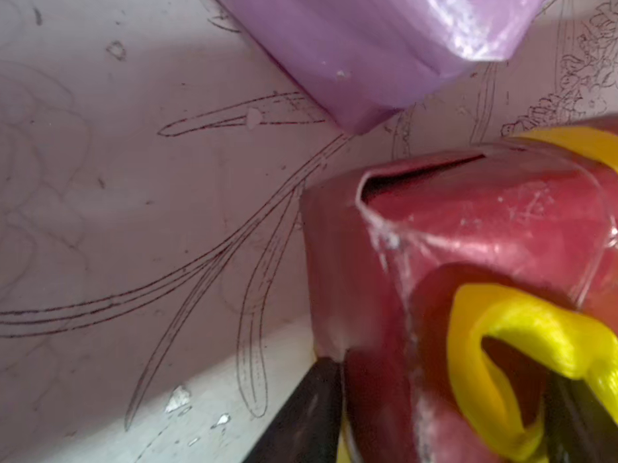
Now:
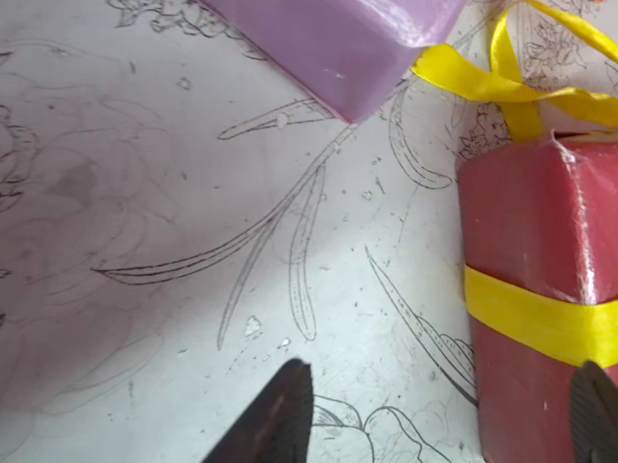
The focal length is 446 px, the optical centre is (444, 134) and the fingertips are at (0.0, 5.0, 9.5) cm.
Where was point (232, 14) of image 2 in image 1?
out of view
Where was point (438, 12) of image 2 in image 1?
[512, 11]
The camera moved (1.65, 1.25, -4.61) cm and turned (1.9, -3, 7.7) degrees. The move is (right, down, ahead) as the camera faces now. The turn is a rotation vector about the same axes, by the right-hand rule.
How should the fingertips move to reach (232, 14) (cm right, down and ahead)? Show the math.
Match in image 1: out of view, so can't triangulate
Depth by eye ≈ 16.2 cm
Right of the camera ≈ -7.7 cm
Down from the camera ≈ -4.1 cm
From the fingertips = (right, down, depth) - fingertips = (-7.7, -4.1, 16.2) - (0.0, 5.0, 9.5) = (-7.7, -9.1, 6.7) cm
Between the fingers? no
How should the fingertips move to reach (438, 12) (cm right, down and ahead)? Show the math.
Match in image 1: (512, 11)
Lens distortion: small
Without the rotation = (512, 11) rotated by (-1.9, 3, -7.7) degrees = (519, 16)
Disparity in x = 519 - 438 = 81 px
Pixels from centre = 519 - 444 = 75 px
Depth = (focal length * move right - pixels from centre * move ahead) / disparity = (446 * 1.65 - 75 * (-4.61)) / 81 = (735.9 - (-345.75)) / 81 = 1081.65 / 81 = 13.4 cm
Right of the camera ≈ -0.2 cm
Down from the camera ≈ -3.4 cm
From the fingertips = (right, down, depth) - fingertips = (-0.2, -3.4, 13.4) - (0.0, 5.0, 9.5) = (-0.2, -8.4, 3.9) cm
Between the fingers? no
